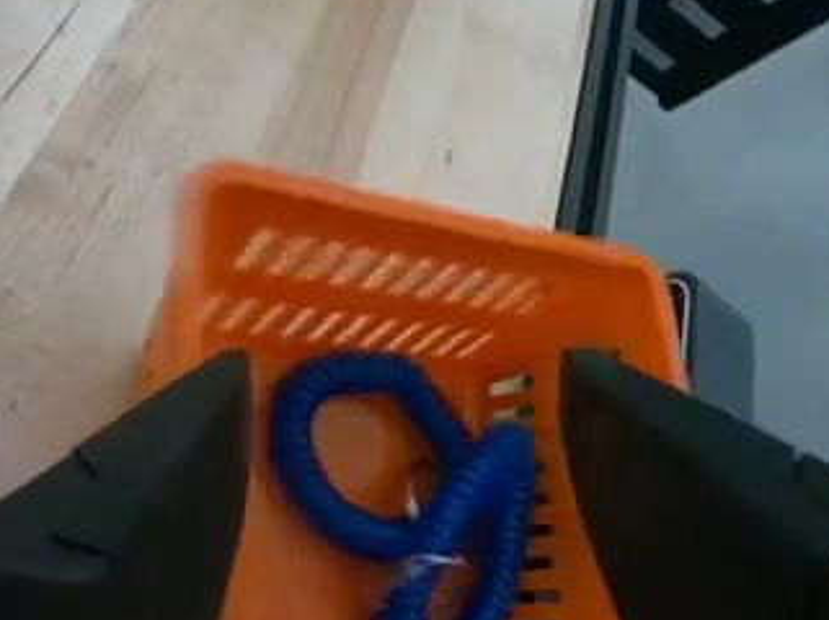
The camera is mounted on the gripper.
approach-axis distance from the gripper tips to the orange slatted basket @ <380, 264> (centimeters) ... 5.7
